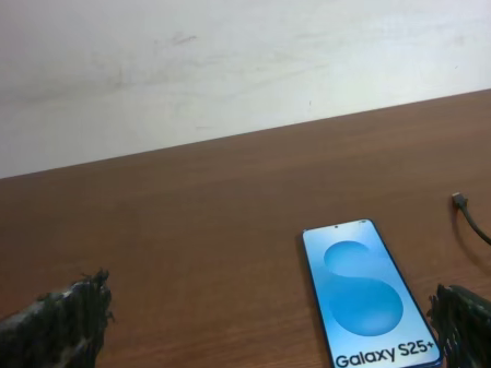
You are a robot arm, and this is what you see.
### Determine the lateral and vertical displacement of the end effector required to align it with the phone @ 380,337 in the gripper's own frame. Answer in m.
Aligning the claw with the phone @ 380,337 in the end effector's frame takes 0.075 meters to the right and 0.148 meters down.

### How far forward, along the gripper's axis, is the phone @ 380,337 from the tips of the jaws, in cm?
About 10.9 centimeters, forward only.

